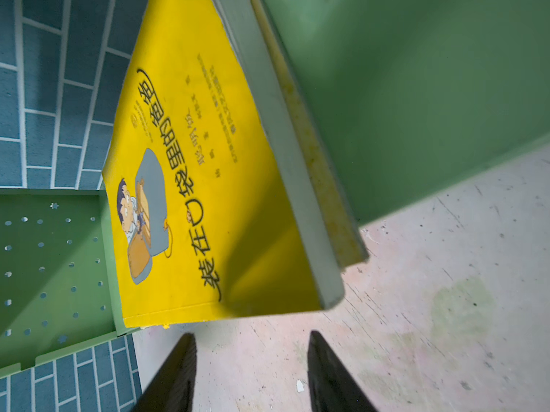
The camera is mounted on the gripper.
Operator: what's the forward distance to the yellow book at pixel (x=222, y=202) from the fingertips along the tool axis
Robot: 3.1cm.
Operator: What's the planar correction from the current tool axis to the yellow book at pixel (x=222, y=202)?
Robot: 0.9cm left / 4.2cm up.
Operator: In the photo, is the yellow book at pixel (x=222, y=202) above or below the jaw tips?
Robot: Above.
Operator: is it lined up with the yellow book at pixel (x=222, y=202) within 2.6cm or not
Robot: No.
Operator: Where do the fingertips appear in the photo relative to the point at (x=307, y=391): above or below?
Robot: Above.
